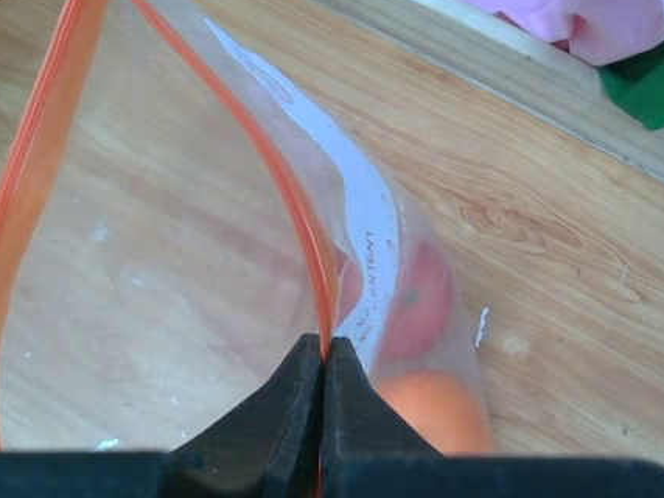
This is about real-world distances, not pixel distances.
Q1. What is the direct line distance between the spot at (485, 434) and the spot at (613, 143)?
A1. Close to 212 millimetres.

Q2. Are the camera and the spot at (473, 50) more than 700 millimetres apart? Return a boolean.
A2. false

Q3. Depth order question: does the spot at (485, 434) come after the spot at (613, 143) going away from the camera? Return a boolean.
A3. false

